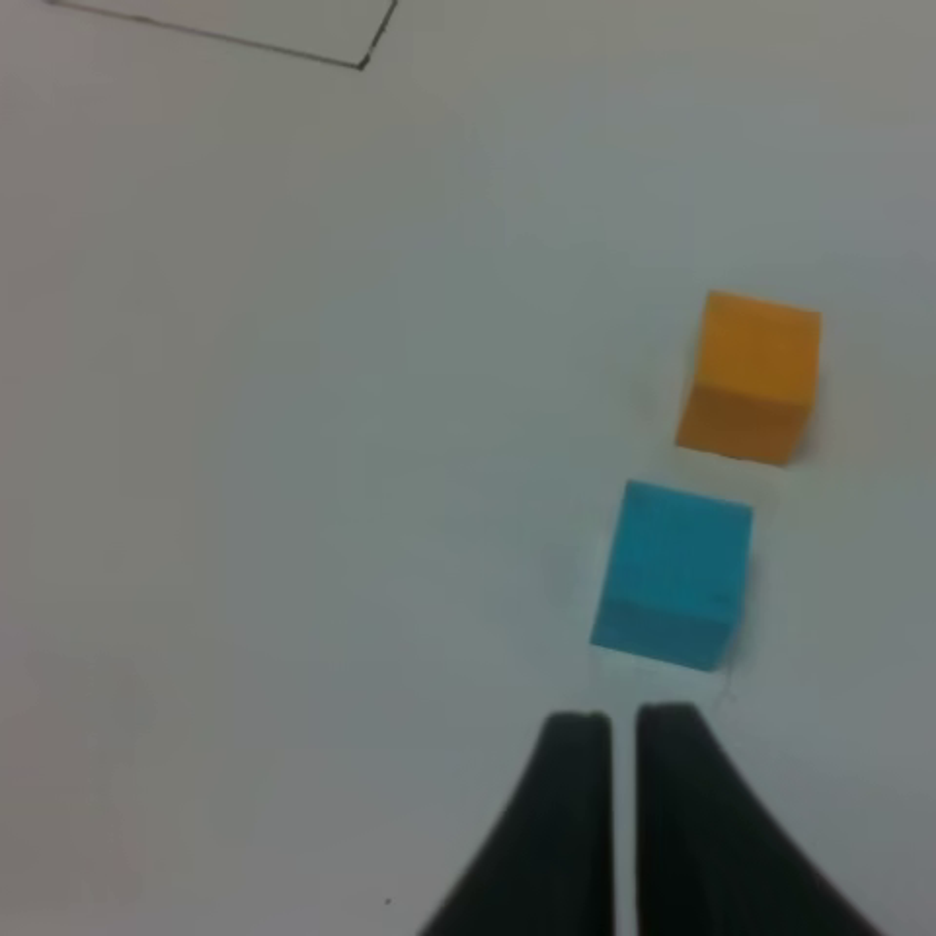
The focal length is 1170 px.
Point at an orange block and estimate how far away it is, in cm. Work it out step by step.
Position in the image: (753, 389)
Endpoints: (737, 456), (771, 302)
Size in pixels = √((771 − 737)² + (456 − 302)²) = 158 px
Real size ≈ 5.4 cm
Distance from the camera = focal length × real size ÷ size in pixels = 1170 × 5.4 ÷ 158 = 40.0 cm
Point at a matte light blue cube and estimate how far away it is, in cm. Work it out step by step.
Position in the image: (671, 603)
Endpoints: (659, 658), (696, 497)
Size in pixels = √((696 − 659)² + (658 − 497)²) = 165 px
Real size ≈ 5.2 cm
Distance from the camera = focal length × real size ÷ size in pixels = 1170 × 5.2 ÷ 165 = 36.9 cm
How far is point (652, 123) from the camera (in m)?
0.510
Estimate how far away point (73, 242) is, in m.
0.440
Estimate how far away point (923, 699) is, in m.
0.370
